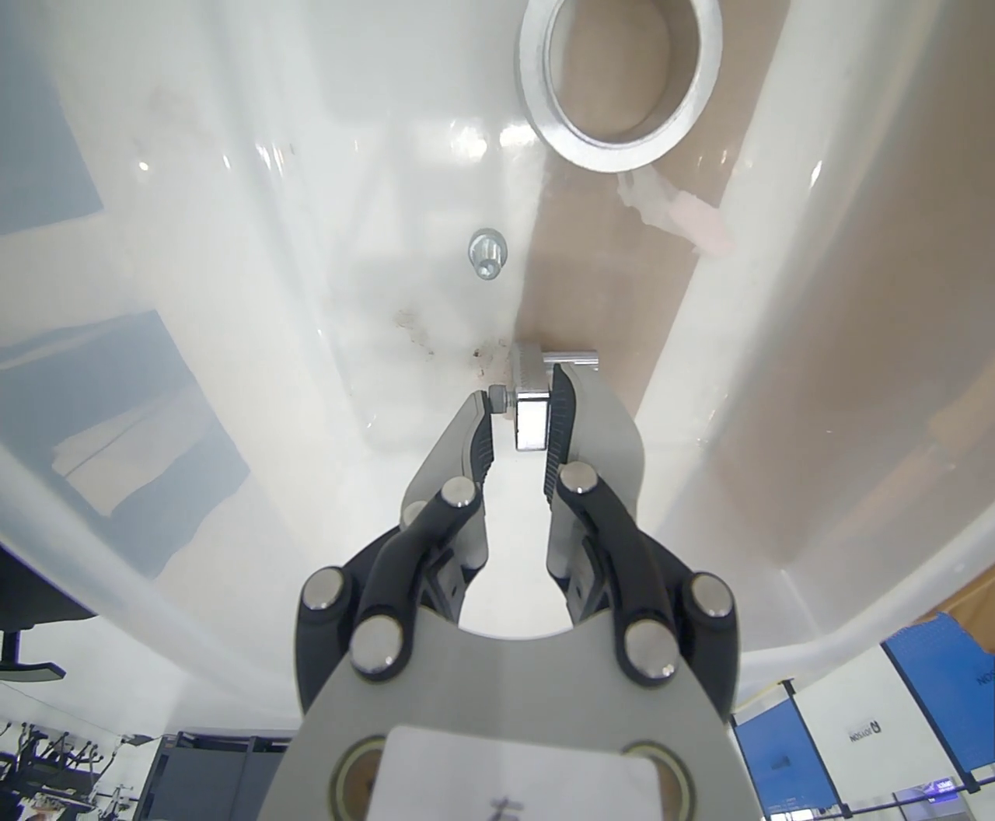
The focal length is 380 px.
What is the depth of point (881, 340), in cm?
11.6
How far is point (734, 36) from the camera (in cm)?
9.5
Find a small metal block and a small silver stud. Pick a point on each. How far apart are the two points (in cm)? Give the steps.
Small metal block: at (532, 424), depth ≈ 12.5 cm
Small silver stud: at (487, 252), depth ≈ 12.5 cm
Offset across the image ≈ 6.0 cm
Depth offset = 12.5 - 12.5 = 0.0 cm
Straight-line distance = sqrt(offset across the image^2 + depth offset^2) = sqrt(6.0^2 + 0.0^2) = 6.0 cm
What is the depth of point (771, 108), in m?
0.106
